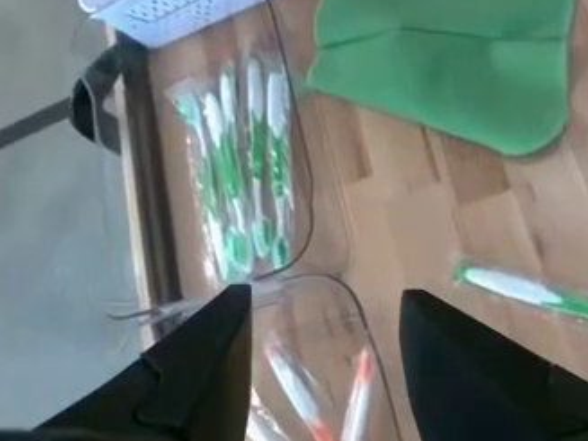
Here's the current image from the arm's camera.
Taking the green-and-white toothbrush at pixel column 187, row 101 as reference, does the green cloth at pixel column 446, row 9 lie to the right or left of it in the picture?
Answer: right
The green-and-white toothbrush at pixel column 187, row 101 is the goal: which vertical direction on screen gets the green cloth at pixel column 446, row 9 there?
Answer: down
